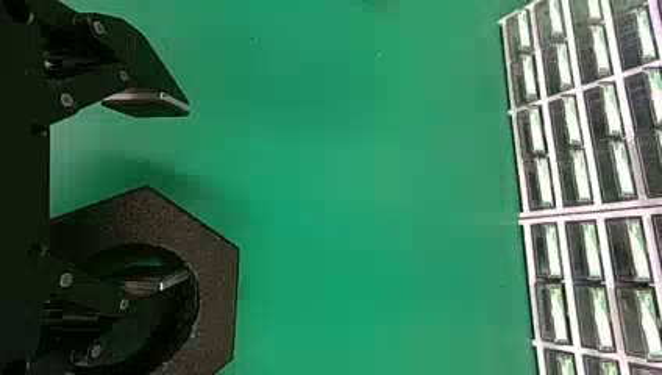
**Question:** How far away from the viewer does the surface at <569, 121> sit?
**Answer:** 41.8 cm

**Question:** From the viewpoint of this shot, is the surface at <559, 44> under 90 cm away? Return a boolean.
**Answer:** true

**Question:** Can you tell me which is farther away, the surface at <597, 69> or the surface at <634, 344>?
**Answer:** the surface at <597, 69>

**Question:** In three-dimensional space, how far apart are the surface at <581, 289> and the surface at <569, 121>?
**Answer:** 20.5 cm

